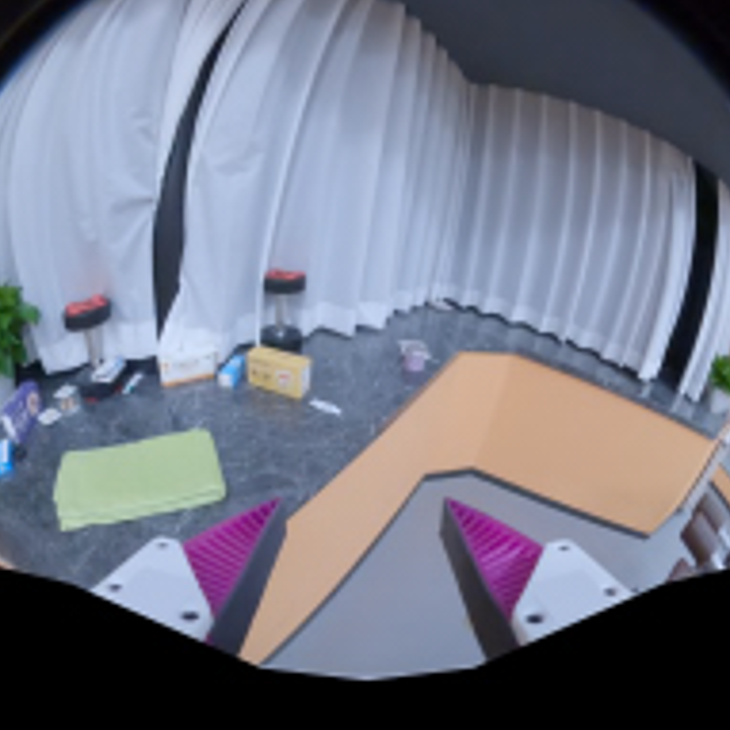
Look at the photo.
**Point to a light green towel, then give the depth in m.**
(139,475), 0.51 m

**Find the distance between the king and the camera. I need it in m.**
not in view

**which is nearer, the spot at pixel (254,303) or the spot at pixel (368,563)**
spot at pixel (254,303)

